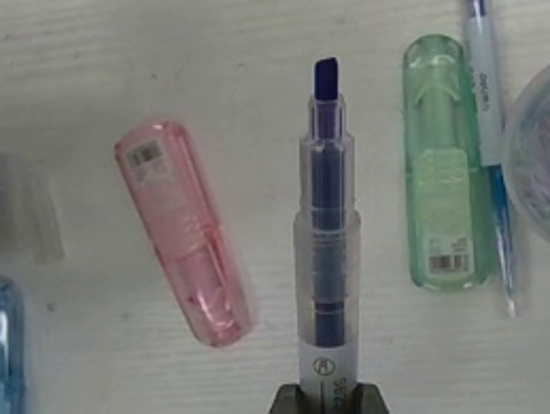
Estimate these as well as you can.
Prompt: From this vantage point, how far off is pixel x=289, y=71?
Response: Pixel x=289, y=71 sits about 301mm away.

Prompt: How far from the camera would you say pixel x=325, y=143 is?
Response: It's about 120mm away.

Prompt: How far is pixel x=383, y=289 from me, looking through this camera?
Response: 298mm, roughly.

Prompt: Quick one: depth of pixel x=517, y=291?
Response: Looks like 284mm.

Prompt: Is pixel x=453, y=149 farther from the camera than pixel x=73, y=147? Yes or no?
Response: No

Prompt: How far away from the viewer does pixel x=410, y=173 sit?
Response: It's about 287mm away.

Prompt: Give me the direct distance from pixel x=325, y=143 to pixel x=383, y=289.
Response: Around 184mm.

